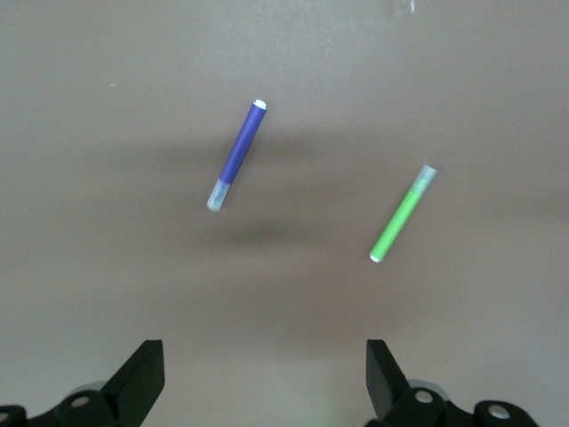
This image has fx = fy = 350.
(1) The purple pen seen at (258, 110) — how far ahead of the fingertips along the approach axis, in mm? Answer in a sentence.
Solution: Along the gripper's pointing direction, the purple pen seen at (258, 110) lies ahead of the fingertips by 209 mm.
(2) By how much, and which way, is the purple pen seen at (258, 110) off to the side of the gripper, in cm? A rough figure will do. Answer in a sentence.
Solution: To be in line with the purple pen seen at (258, 110), the fingertips should slide 2 cm to the left.
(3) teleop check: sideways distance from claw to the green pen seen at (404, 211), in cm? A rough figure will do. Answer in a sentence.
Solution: For the fingers to line up with the green pen seen at (404, 211), the hand should shift 15 cm to the right.
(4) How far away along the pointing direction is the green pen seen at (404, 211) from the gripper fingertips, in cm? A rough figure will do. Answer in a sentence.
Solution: Along the gripper's pointing direction, the green pen seen at (404, 211) lies ahead of the fingertips by 25 cm.
